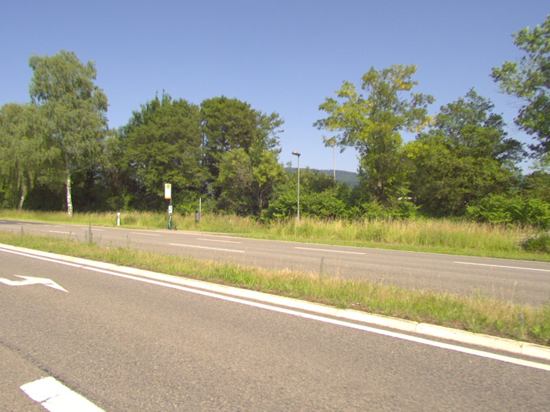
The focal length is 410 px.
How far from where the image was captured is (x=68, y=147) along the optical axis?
40698 millimetres

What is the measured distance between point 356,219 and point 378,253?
1619 centimetres

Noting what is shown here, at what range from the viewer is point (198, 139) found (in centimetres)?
4432

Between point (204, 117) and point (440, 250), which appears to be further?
point (204, 117)

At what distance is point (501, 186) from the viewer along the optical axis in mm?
28204

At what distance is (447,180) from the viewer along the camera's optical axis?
28.4 m

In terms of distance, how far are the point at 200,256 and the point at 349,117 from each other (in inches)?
834

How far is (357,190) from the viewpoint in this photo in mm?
34297

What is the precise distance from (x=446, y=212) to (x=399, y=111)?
9.18 metres

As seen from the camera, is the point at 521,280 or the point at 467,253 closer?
the point at 521,280

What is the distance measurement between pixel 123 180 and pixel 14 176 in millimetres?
14964

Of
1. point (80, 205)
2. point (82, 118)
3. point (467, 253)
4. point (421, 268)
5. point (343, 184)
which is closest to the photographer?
point (421, 268)

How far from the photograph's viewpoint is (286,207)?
3485 centimetres

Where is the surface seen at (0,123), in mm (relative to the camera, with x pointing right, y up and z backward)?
(-35087, 10226, -49853)

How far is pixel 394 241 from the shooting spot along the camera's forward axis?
19779 millimetres

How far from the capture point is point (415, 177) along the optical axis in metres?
30.0

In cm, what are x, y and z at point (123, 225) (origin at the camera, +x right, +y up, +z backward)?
(-1262, -157, -3339)

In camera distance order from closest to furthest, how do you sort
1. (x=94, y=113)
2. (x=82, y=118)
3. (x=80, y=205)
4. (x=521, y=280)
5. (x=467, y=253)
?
(x=521, y=280) < (x=467, y=253) < (x=82, y=118) < (x=94, y=113) < (x=80, y=205)

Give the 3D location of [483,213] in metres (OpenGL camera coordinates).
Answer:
(13.67, -0.44, -27.86)

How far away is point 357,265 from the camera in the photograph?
11550mm

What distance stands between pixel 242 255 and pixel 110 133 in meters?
38.4

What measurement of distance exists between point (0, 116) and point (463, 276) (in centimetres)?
5774

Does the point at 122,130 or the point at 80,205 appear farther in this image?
the point at 80,205
